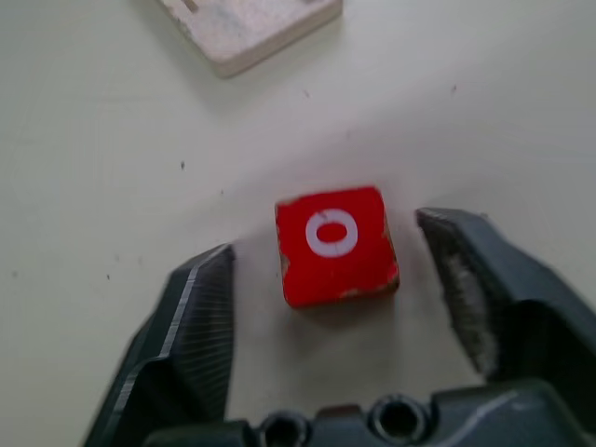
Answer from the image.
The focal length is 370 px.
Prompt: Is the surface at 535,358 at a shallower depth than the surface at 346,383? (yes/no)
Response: Yes

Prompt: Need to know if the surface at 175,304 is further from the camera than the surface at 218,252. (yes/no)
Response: No

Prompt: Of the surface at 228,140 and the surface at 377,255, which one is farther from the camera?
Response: The surface at 228,140

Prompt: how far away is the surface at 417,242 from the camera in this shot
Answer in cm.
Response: Approximately 11 cm

